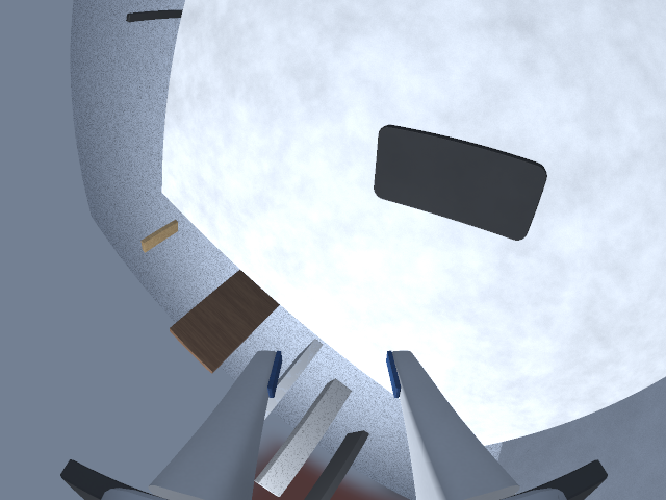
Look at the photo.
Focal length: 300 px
Q: How far away does the phone sit from the point where this was shot in inches?
A: 9.4 inches.
Q: In gripper terms, how much left/right and up/down until the tool tip points at the phone in inches?
A: Right: 4.3 inches, up: 1.7 inches.
Q: my fingertips and the spot at pixel column 614, row 125, less than 20 inches apart? Return a boolean.
A: True
Q: how far the spot at pixel column 366, row 202 from gripper fingers
Use inches.
A: 9.4 inches.
Q: In this wrist-cam shot, is the spot at pixel column 521, row 177 right of the fingers? Return a boolean.
A: True
Q: Depth to the spot at pixel column 521, row 177, please. Use inches.
A: 8.1 inches.
